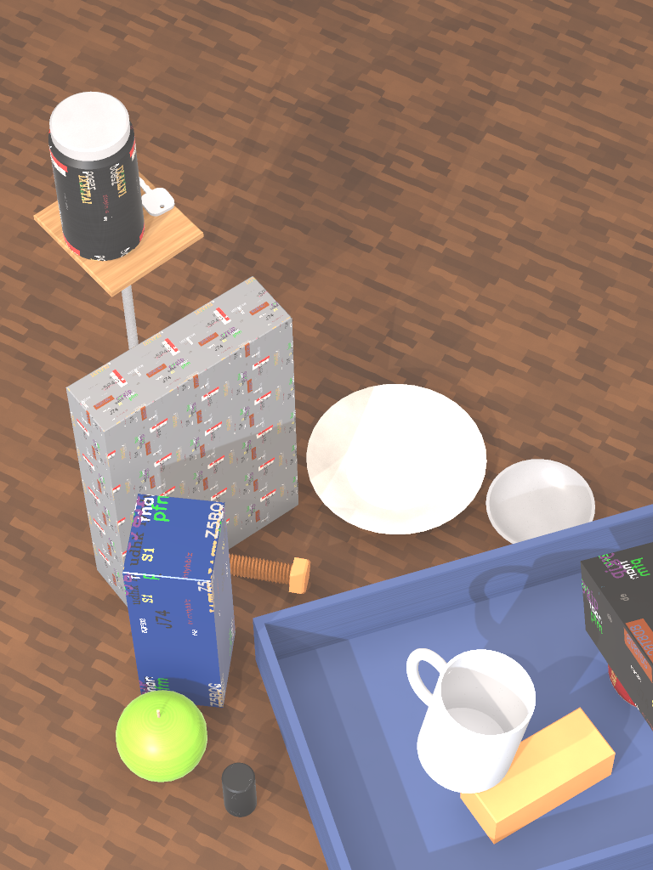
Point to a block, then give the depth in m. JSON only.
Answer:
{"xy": [543, 776], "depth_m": 2.046}

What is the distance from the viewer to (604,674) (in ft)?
7.047

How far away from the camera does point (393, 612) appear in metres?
2.154

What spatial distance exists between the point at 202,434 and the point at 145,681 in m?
0.228

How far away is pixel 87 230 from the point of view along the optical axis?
2.030 m

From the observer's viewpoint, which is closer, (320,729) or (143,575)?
(143,575)

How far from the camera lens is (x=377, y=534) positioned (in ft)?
7.324

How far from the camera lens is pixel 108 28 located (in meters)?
2.581

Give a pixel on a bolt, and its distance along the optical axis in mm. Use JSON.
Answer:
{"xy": [273, 571], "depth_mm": 2187}

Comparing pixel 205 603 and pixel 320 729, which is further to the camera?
pixel 320 729

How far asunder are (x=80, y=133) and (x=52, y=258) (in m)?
0.465

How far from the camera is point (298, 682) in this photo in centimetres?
214.6

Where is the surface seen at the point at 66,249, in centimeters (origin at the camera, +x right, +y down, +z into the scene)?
(-22.0, -15.7, 208.0)

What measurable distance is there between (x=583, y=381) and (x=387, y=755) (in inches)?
17.18

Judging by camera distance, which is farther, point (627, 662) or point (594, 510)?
point (594, 510)

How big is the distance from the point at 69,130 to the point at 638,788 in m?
0.731

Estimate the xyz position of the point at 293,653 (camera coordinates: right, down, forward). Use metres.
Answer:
(-0.029, 0.192, 2.158)

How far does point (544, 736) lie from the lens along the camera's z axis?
2066 millimetres

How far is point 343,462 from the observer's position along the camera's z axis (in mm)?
2270
